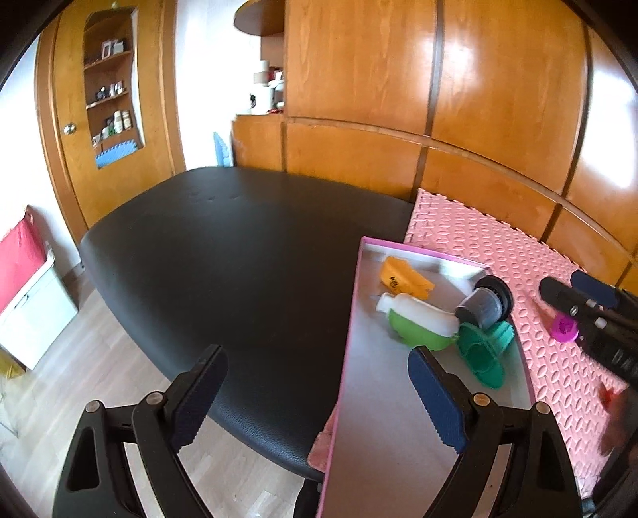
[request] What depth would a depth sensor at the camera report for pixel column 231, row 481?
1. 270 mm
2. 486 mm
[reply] 2
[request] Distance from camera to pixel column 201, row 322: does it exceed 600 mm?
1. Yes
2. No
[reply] 2
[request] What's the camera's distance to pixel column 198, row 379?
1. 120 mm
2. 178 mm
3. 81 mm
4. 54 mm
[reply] 3
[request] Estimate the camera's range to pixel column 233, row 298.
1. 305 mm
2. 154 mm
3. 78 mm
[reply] 1
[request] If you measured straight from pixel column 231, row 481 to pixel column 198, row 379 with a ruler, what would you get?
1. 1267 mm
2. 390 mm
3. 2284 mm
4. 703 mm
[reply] 4
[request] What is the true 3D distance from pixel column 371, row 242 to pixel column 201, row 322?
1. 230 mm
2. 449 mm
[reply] 1
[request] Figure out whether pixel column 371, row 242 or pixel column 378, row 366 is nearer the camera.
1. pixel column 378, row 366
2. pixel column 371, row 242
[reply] 1
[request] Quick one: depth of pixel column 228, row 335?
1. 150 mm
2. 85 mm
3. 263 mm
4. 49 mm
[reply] 3
